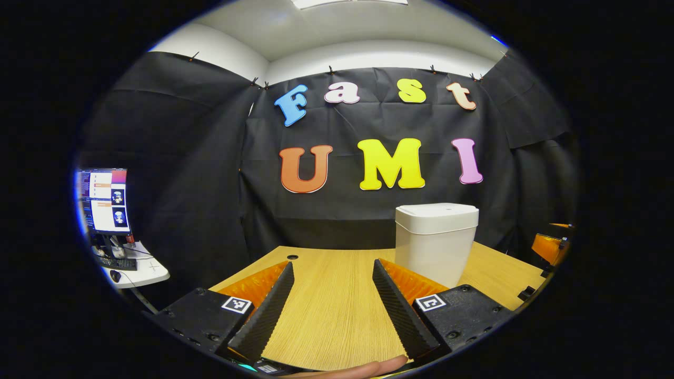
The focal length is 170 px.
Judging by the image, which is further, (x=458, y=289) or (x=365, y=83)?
(x=365, y=83)

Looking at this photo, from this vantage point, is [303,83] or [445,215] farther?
[303,83]

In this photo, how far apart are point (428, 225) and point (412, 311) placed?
0.278m

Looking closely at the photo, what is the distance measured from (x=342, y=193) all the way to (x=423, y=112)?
0.732 metres

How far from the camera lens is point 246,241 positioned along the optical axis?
0.848 m

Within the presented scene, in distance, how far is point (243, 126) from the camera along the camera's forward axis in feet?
2.759

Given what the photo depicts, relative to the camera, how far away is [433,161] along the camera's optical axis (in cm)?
75.3

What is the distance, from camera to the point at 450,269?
0.936ft

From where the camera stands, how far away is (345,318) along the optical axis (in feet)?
0.972

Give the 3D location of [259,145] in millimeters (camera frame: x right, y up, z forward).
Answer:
(-431, 321, 856)

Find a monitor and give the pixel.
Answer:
[103, 201]

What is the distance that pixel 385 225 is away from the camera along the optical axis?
752mm

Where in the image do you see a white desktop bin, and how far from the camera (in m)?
(436, 243), 0.292 m

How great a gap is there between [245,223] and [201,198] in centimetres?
30.6

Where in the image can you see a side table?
(138, 270)

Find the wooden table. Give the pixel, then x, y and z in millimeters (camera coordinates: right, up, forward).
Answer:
(331, 310), at (-8, -329, 328)

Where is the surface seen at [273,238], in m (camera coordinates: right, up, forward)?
(-0.335, -0.268, 0.851)

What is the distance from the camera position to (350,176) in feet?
2.681

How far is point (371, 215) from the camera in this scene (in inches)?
30.41

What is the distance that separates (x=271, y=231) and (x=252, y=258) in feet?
0.821

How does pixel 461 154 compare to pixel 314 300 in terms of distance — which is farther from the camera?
pixel 461 154
